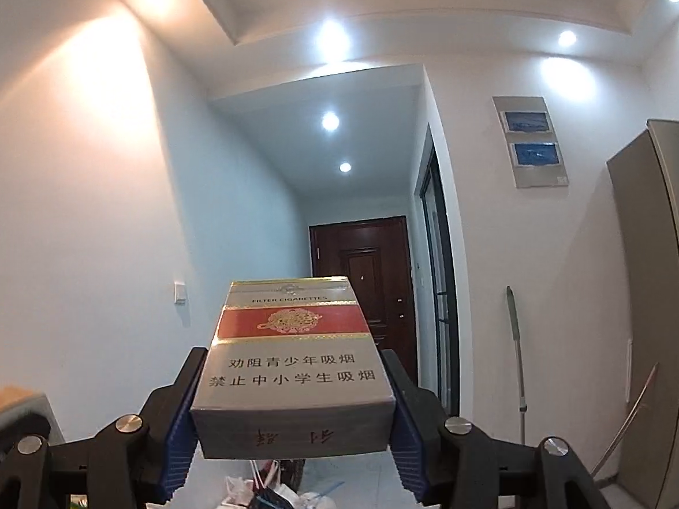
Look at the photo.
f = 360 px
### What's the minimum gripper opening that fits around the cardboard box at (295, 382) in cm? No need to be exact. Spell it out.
Five centimetres

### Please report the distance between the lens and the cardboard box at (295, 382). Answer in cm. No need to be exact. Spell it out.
Nine centimetres

